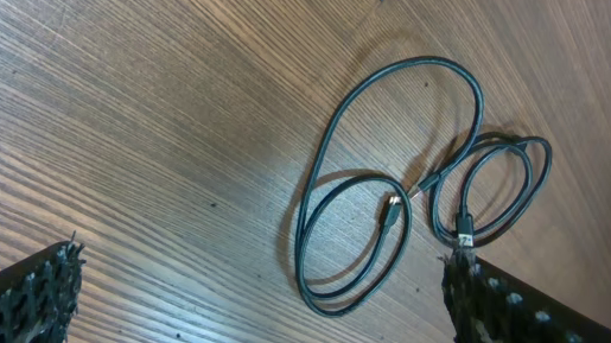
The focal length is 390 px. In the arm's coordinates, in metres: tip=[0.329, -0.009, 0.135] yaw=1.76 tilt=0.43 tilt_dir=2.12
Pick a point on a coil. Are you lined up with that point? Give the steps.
Coil: pixel (545, 164)
Where the gripper would land: (165, 114)
Gap right in the picture ~ 0.389 m
Gap up in the picture ~ -0.094 m
Picture right, in the arm's axes = (cos(yaw), sin(yaw)) = (cos(1.76), sin(1.76)) = (-0.188, 0.982)
Picture up, in the arm's axes = (-sin(yaw), cos(yaw)) = (-0.982, -0.188)
Move = gap right * picture right + gap up * picture up = 0.389 * (-0.188, 0.982) + (-0.094) * (-0.982, -0.188) = (0.019, 0.400) m
Target = tip + move = (0.329, -0.009) + (0.019, 0.400) = (0.348, 0.391) m
Distance to move = sqrt(0.019**2 + 0.400**2) = 0.400 m
Lined up (within 0.02 m)? 0.400 >= 0.02, so no
